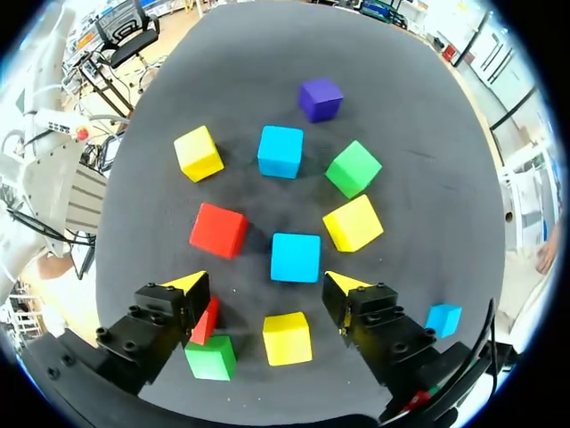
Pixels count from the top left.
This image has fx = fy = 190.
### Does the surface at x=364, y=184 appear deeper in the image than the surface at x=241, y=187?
No.

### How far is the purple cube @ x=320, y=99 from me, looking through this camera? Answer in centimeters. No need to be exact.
About 14cm.

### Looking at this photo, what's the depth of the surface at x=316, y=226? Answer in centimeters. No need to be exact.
About 15cm.

